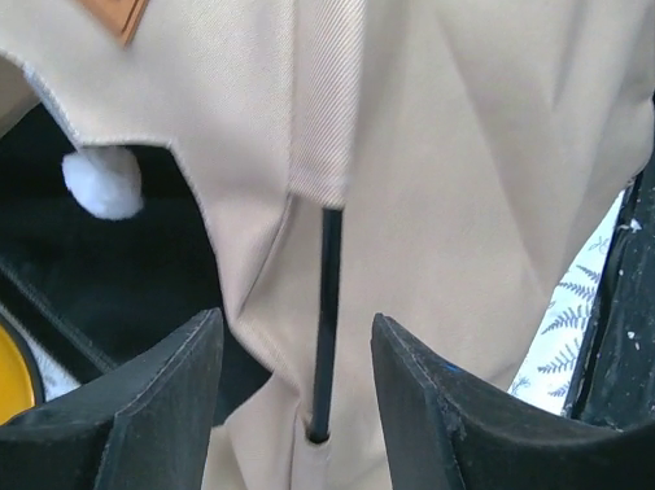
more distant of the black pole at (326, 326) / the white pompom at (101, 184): the white pompom
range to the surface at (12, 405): 0.322 m
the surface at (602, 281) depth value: 0.437 m
